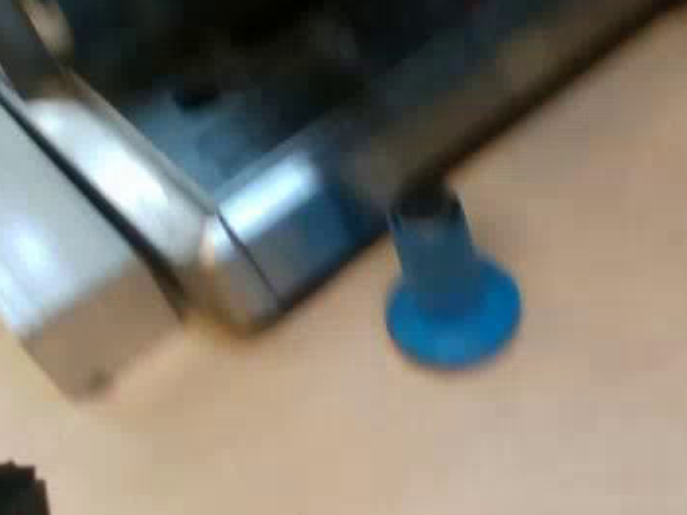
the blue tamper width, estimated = 4.6 cm
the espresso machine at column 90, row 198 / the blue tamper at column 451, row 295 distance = 15.2 cm
